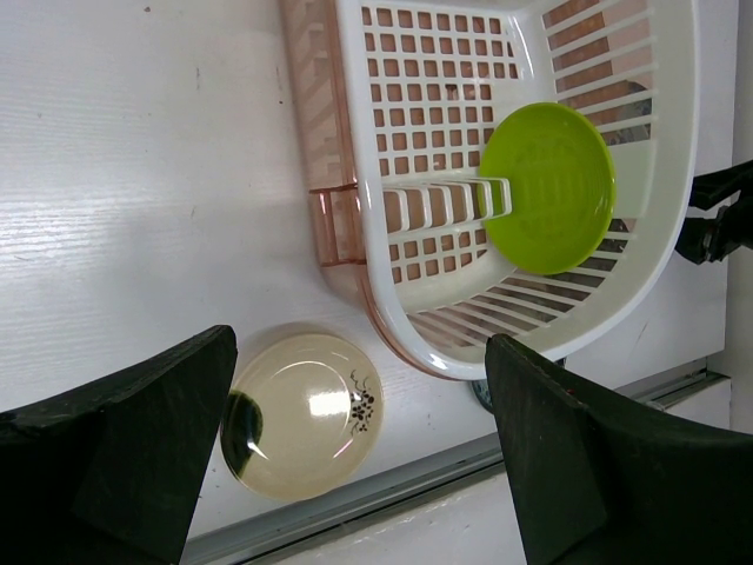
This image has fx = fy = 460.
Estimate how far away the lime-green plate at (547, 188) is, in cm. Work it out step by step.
Physical size ≈ 14.8 cm
Edge pixels: (540, 102), (558, 273)
Apparent size = √((558 − 540)² + (273 − 102)²) = 172 px
Depth = focal length × physical size / apparent size = 460 × 14.8 / 172 = 39.6 cm
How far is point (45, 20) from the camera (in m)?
0.313
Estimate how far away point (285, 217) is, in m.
0.402
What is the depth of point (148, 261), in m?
0.355
